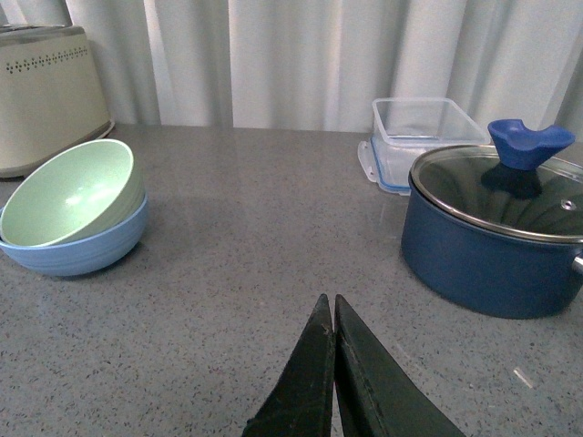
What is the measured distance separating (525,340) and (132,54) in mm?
745

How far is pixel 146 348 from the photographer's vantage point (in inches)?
10.78

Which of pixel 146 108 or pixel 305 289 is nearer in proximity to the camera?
pixel 305 289

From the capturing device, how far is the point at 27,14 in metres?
0.621

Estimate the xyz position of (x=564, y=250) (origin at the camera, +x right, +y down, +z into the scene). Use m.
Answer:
(0.190, 0.019, 0.251)

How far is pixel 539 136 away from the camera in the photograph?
28.6 centimetres

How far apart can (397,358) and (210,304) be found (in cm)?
15.8

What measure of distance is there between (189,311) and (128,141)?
1.508ft

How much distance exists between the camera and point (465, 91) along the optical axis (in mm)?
647

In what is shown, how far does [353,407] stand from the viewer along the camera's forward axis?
7.3cm

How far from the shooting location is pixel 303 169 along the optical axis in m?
0.547

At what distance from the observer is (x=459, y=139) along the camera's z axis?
22.15 inches

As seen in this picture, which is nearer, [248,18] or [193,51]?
[248,18]

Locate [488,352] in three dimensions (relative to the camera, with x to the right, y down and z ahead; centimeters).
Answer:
(14.8, 9.8, 27.1)

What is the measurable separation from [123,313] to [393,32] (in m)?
0.590

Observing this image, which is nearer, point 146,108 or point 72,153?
point 72,153

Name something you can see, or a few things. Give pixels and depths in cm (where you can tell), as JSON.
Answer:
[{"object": "blue bowl", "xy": [77, 248], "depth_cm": 29.7}, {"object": "glass lid", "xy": [496, 228]}, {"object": "green bowl", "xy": [72, 193], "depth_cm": 38.5}]

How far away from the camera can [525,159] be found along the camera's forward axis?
0.285 m
